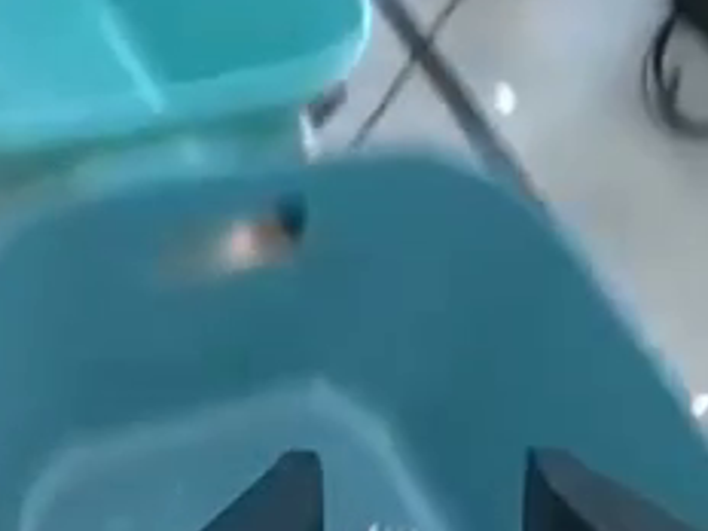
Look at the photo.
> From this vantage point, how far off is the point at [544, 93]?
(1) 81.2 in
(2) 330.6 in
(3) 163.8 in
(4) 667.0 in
(1) 81.2 in
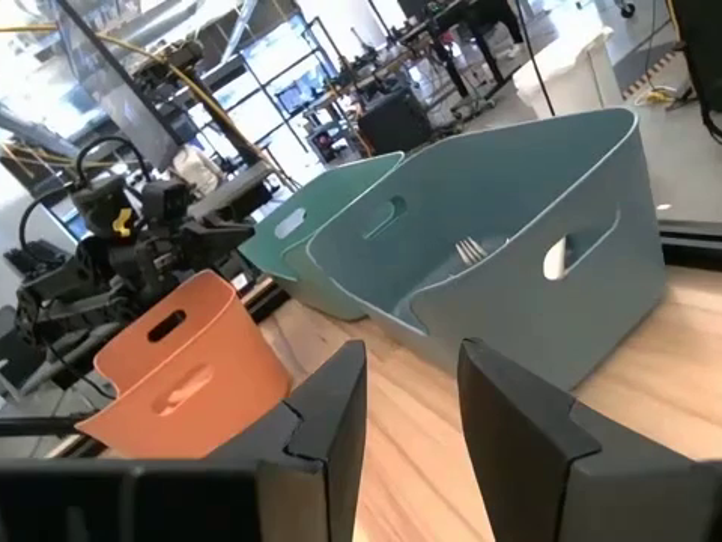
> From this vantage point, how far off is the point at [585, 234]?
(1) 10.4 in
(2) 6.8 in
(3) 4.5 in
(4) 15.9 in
(1) 10.4 in
